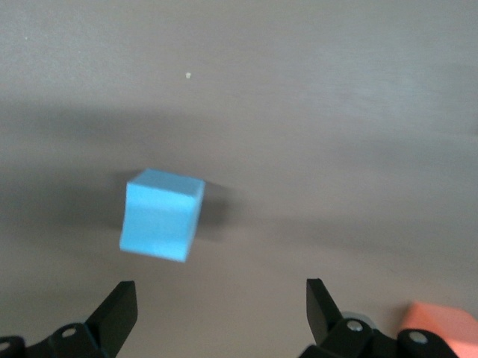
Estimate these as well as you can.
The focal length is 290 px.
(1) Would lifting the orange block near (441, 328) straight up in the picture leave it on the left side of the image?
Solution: no
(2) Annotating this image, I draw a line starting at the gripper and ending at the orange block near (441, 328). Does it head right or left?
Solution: right
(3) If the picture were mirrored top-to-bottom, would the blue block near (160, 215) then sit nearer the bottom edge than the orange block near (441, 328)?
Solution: yes
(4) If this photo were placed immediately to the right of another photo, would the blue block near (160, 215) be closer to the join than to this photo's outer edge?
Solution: yes
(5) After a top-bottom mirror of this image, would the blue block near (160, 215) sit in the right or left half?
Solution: left
